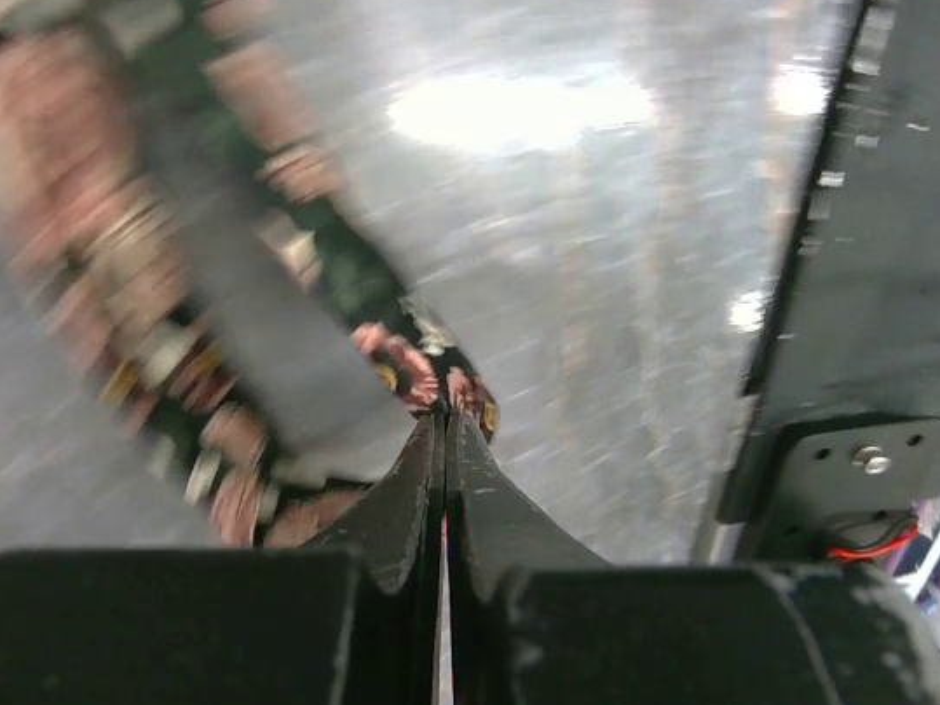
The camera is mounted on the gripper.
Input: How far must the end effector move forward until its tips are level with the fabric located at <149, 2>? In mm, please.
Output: 66 millimetres
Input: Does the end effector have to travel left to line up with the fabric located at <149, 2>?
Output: yes
